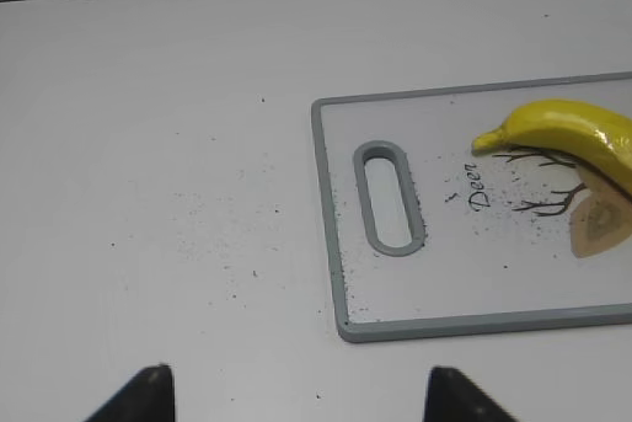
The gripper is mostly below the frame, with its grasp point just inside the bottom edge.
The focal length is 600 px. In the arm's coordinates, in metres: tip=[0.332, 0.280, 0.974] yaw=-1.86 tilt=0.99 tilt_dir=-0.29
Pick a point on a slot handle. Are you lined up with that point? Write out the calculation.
Slot handle: pixel (387, 197)
Going straight down, the gripper lands: below the image
Error right in the image ≈ 0.067 m
Error up in the image ≈ 0.248 m
Image right, in the arm's axes = (cos(yaw), sin(yaw)) = (cos(-1.86), sin(-1.86)) = (-0.285, -0.958)
Image up, in the arm's axes = (-sin(yaw), cos(yaw)) = (0.958, -0.285)
Move = error right · image right + error up · image up = 0.067 · (-0.285, -0.958) + 0.248 · (0.958, -0.285) = (0.218, -0.135) m
New position = tip + move = (0.332, 0.280) + (0.218, -0.135) = (0.550, 0.145) m
Length of the move = √(0.218² + (-0.135)²) = 0.256 m
Lined up (within 0.02 m)? 0.256 ≥ 0.02, so no
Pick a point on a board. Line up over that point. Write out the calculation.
Board: pixel (482, 326)
Going straight down, the gripper lands: below the image
Error right in the image ≈ 0.114 m
Error up in the image ≈ 0.138 m
Image right, in the arm's axes = (cos(yaw), sin(yaw)) = (cos(-1.86), sin(-1.86)) = (-0.285, -0.958)
Image up, in the arm's axes = (-sin(yaw), cos(yaw)) = (0.958, -0.285)
Move = error right · image right + error up · image up = 0.114 · (-0.285, -0.958) + 0.138 · (0.958, -0.285) = (0.100, -0.149) m
New position = tip + move = (0.332, 0.280) + (0.100, -0.149) = (0.432, 0.131) m
Length of the move = √(0.100² + (-0.149)²) = 0.179 m
Already lined up (within 0.02 m)? 0.179 ≥ 0.02, so no
